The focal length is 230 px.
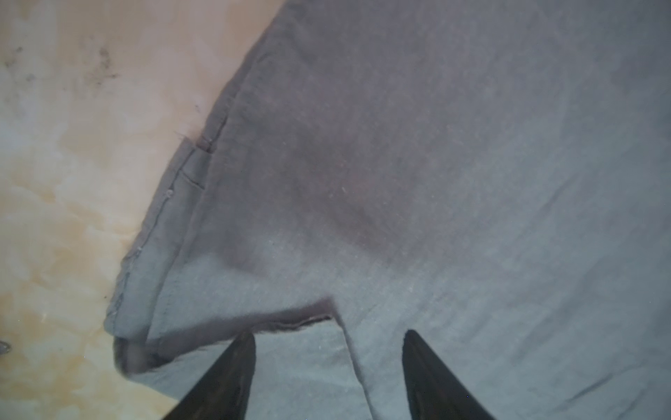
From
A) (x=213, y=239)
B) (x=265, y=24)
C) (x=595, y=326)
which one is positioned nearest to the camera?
(x=265, y=24)

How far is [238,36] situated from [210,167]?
51 mm

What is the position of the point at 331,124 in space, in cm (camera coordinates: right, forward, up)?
(0.2, 10.3, 3.5)

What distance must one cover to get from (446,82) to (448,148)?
1.05 inches

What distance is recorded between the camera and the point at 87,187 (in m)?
0.106

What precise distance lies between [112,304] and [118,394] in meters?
0.063

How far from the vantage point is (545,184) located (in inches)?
4.57

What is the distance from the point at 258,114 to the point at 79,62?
0.071 meters

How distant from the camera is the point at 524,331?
14.1 centimetres

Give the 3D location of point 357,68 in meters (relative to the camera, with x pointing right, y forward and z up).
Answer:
(0.013, 0.098, 0.055)

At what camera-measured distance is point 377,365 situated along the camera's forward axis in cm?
14.3

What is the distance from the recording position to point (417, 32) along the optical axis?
95 mm

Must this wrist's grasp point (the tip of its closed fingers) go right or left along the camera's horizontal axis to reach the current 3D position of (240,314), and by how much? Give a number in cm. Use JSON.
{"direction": "left", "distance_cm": 4.7}

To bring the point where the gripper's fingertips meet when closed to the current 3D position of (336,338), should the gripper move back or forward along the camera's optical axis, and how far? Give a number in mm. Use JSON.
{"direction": "forward", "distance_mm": 39}

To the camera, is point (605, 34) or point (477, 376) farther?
point (477, 376)

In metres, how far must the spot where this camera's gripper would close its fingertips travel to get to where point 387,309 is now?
0.052

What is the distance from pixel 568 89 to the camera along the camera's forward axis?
0.343ft

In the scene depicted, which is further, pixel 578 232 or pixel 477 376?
pixel 477 376

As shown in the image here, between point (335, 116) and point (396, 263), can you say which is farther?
point (396, 263)

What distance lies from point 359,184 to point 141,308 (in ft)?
0.416

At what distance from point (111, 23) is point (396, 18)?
111mm

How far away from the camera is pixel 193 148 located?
10.4 centimetres

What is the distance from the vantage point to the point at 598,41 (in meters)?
0.100

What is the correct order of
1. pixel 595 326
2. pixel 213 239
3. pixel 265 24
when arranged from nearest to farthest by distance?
pixel 265 24 < pixel 213 239 < pixel 595 326

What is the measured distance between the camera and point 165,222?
0.112m

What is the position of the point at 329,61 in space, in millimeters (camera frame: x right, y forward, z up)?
(1, 97, 57)

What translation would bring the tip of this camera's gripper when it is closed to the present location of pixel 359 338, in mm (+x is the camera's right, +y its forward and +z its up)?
(20, 43, -19)
